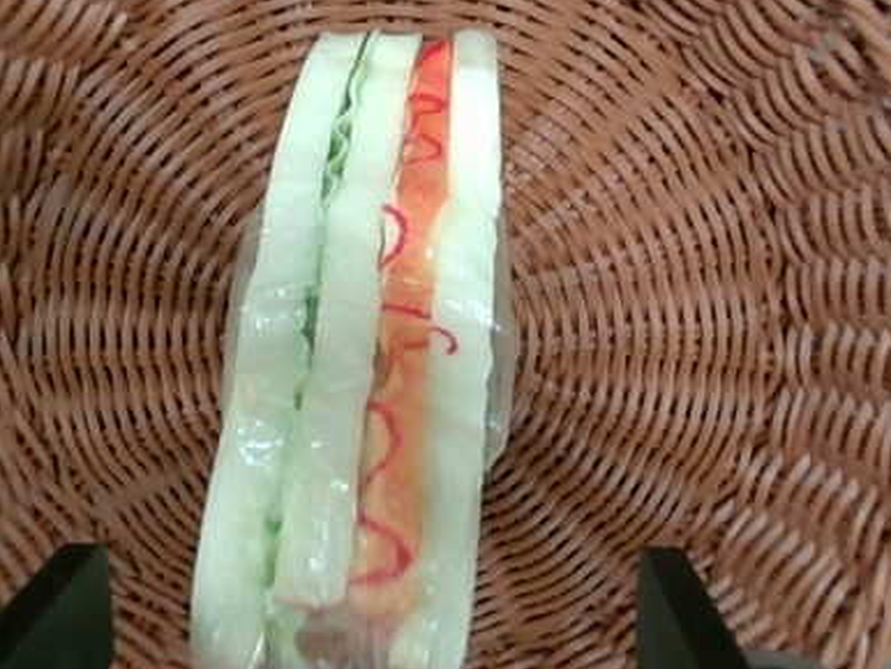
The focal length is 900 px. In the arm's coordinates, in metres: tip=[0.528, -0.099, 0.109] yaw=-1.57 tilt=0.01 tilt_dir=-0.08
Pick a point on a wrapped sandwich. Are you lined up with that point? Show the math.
Wrapped sandwich: pixel (361, 402)
Where the gripper would land: (380, 561)
Offset right in the image ≈ -0.004 m
Offset up in the image ≈ 0.029 m
Image right, in the arm's axes = (cos(yaw), sin(yaw)) = (cos(-1.57), sin(-1.57)) = (0.001, -1.000)
Image up, in the arm's axes = (-sin(yaw), cos(yaw)) = (1.000, 0.001)
Move = offset right · image right + offset up · image up = -0.004 · (0.001, -1.000) + 0.029 · (1.000, 0.001) = (0.029, 0.004) m
Goal = tip + move = (0.528, -0.099) + (0.029, 0.004) = (0.557, -0.095) m
Length of the move = √(0.029² + 0.004²) = 0.029 m
Lined up (within 0.02 m)? 0.029 ≥ 0.02, so no
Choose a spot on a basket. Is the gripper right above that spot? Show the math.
Basket: pixel (811, 289)
Where the gripper would land: (380, 561)
Offset right in the image ≈ 0.114 m
Offset up in the image ≈ 0.034 m
Image right, in the arm's axes = (cos(yaw), sin(yaw)) = (cos(-1.57), sin(-1.57)) = (0.001, -1.000)
Image up, in the arm's axes = (-sin(yaw), cos(yaw)) = (1.000, 0.001)
Move = offset right · image right + offset up · image up = 0.114 · (0.001, -1.000) + 0.034 · (1.000, 0.001) = (0.034, -0.114) m
Goal = tip + move = (0.528, -0.099) + (0.034, -0.114) = (0.562, -0.213) m
Length of the move = √(0.034² + (-0.114)²) = 0.119 m
Lined up (within 0.02 m)? 0.119 ≥ 0.02, so no
